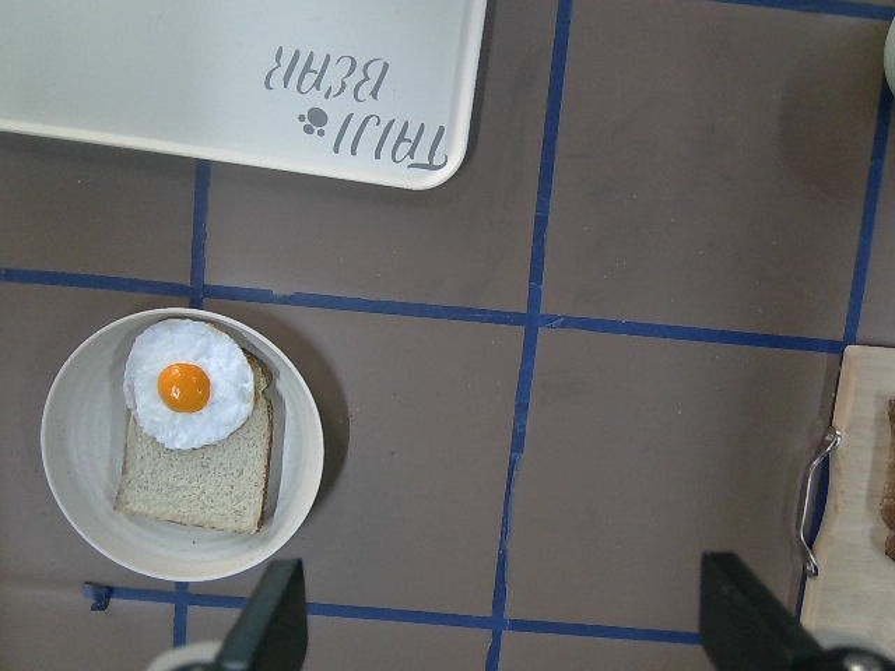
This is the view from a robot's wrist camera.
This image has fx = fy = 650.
Which way is the plate at [86, 415], left or right of the gripper jaws?
left
how far ahead of the gripper tips is the plate at [86, 415] along its axis
Round it.
12 inches
